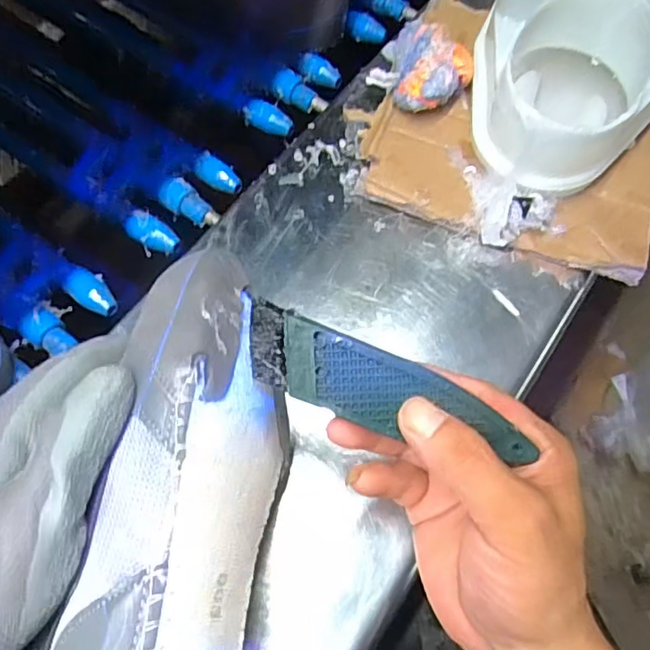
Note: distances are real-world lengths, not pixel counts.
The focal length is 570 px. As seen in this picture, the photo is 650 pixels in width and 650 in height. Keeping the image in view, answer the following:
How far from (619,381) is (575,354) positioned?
136 millimetres

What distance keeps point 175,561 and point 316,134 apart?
315mm

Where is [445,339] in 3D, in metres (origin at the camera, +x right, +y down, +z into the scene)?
(0.077, 0.009, 0.364)

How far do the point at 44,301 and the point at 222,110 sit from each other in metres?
0.22

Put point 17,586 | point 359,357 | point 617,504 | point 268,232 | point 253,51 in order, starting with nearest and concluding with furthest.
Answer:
1. point 17,586
2. point 359,357
3. point 268,232
4. point 253,51
5. point 617,504

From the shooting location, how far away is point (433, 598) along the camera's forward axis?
10.22 inches

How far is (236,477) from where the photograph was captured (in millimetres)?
246

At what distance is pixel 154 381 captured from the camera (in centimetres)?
23.0

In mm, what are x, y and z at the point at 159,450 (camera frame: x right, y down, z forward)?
(-65, 49, 222)

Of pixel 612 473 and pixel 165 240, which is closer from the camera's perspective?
pixel 165 240

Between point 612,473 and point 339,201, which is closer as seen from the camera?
point 339,201

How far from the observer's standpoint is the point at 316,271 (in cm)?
37.6

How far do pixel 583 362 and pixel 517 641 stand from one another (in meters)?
1.01

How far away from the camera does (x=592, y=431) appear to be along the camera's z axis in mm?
1011

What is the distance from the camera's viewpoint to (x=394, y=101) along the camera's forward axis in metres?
0.42

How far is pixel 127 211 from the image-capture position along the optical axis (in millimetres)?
425

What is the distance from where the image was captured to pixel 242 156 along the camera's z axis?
47.3 centimetres

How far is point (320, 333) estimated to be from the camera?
0.788 ft

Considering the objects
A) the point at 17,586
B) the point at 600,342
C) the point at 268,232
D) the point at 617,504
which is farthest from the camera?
the point at 600,342

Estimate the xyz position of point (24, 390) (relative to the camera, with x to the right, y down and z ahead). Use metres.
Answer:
(-0.121, 0.027, 0.230)

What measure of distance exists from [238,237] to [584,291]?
236 mm

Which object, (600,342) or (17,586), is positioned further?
(600,342)

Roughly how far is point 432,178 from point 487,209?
4.7 cm
